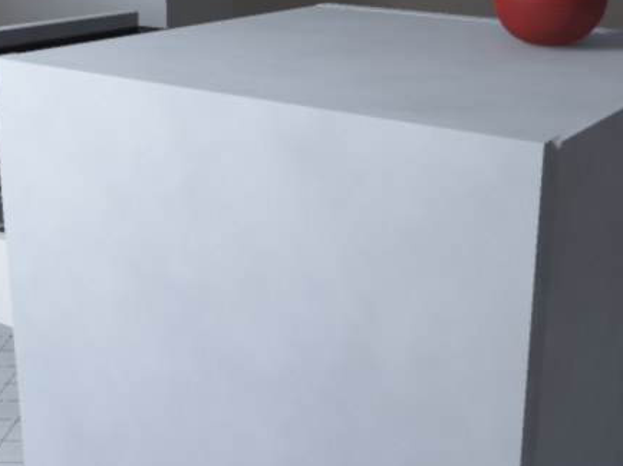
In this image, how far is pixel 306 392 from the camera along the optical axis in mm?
470

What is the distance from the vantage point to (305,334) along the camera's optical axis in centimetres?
46.1

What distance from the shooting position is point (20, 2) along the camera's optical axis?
1.61 meters

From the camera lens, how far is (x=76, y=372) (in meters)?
0.56

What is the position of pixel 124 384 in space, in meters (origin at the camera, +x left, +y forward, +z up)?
(0.098, 0.542, -0.080)

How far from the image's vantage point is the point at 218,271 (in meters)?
0.48

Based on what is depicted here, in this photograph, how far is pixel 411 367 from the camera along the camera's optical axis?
1.420ft

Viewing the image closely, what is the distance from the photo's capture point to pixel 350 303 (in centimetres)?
44.2

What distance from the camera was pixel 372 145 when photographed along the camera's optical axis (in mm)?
413

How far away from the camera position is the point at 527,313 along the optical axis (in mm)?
394

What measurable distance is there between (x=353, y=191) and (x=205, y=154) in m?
0.08

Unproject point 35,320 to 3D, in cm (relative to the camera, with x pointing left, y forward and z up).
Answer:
(15.3, 57.1, -4.8)

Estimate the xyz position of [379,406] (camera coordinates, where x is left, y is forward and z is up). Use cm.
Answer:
(-3.0, 44.8, -7.6)
